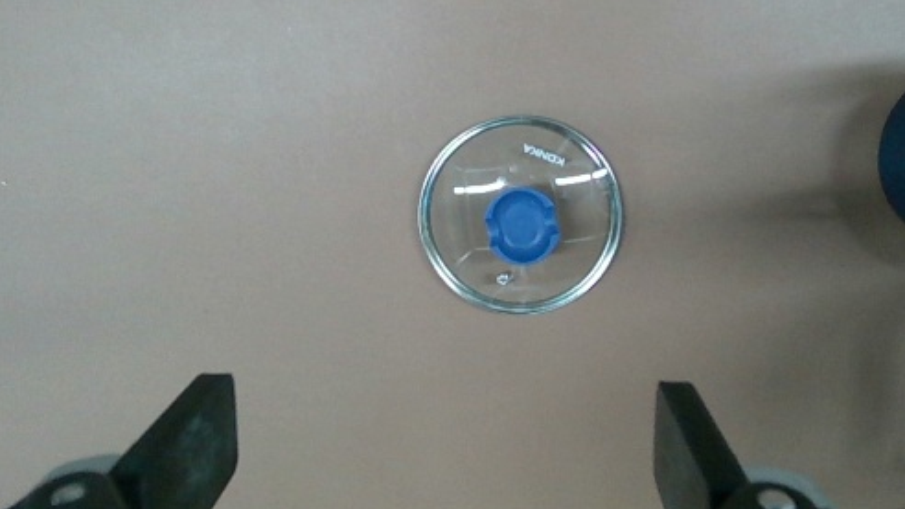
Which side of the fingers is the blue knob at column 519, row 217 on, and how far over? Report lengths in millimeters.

It's 32 mm right.

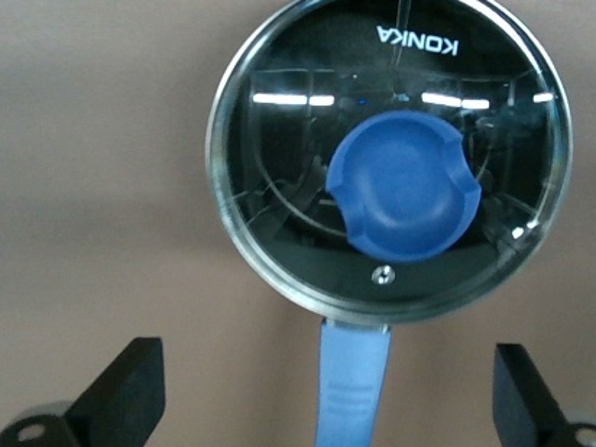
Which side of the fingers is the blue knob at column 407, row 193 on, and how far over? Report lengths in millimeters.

It's 27 mm right.

